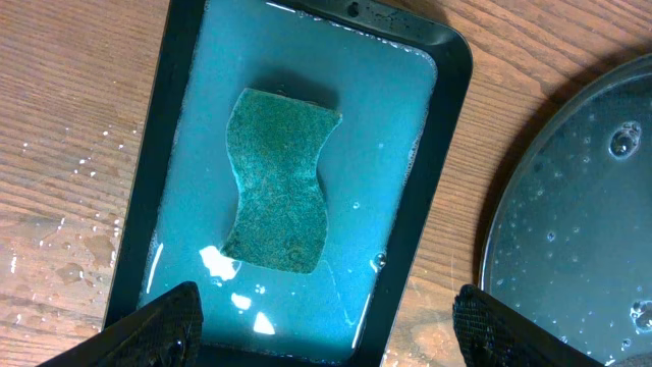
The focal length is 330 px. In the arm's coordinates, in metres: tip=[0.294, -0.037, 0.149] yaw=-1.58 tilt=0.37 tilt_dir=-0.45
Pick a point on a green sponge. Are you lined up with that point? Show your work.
Green sponge: at (280, 178)
Where the gripper would land: (294, 209)
Gap right in the picture ≈ -0.009 m
Gap up in the picture ≈ 0.021 m
Picture right, in the arm's axes = (cos(yaw), sin(yaw)) = (cos(-1.58), sin(-1.58)) = (-0.009, -1.000)
Picture up, in the arm's axes = (-sin(yaw), cos(yaw)) = (1.000, -0.009)
Move = gap right × picture right + gap up × picture up = -0.009 × (-0.009, -1.000) + 0.021 × (1.000, -0.009) = (0.021, 0.009) m
Goal = tip + move = (0.294, -0.037) + (0.021, 0.009) = (0.315, -0.028) m
Length of the move = √(0.021² + 0.009²) = 0.023 m
Lined up (within 0.02 m)? 0.023 ≥ 0.02, so no
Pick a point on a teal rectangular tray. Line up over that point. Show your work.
Teal rectangular tray: at (428, 121)
Where the gripper would land: (294, 209)
Gap right in the picture ≈ 0.101 m
Gap up in the picture ≈ 0.063 m
Picture right, in the arm's axes = (cos(yaw), sin(yaw)) = (cos(-1.58), sin(-1.58)) = (-0.009, -1.000)
Picture up, in the arm's axes = (-sin(yaw), cos(yaw)) = (1.000, -0.009)
Move = gap right × picture right + gap up × picture up = 0.101 × (-0.009, -1.000) + 0.063 × (1.000, -0.009) = (0.062, -0.102) m
Goal = tip + move = (0.294, -0.037) + (0.062, -0.102) = (0.356, -0.139) m
Length of the move = √(0.062² + (-0.102)²) = 0.119 m
Lined up to begin with (within 0.02 m)? 0.119 ≥ 0.02, so no
